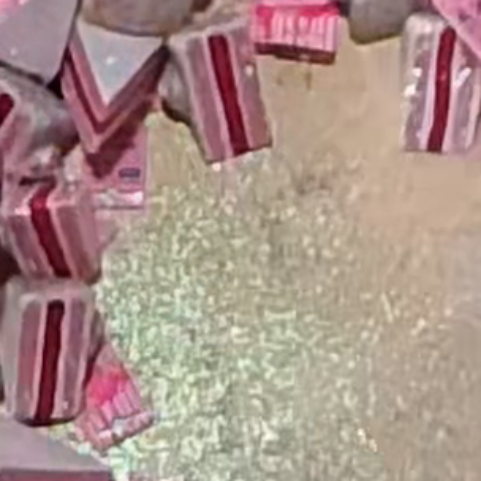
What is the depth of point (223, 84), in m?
0.760
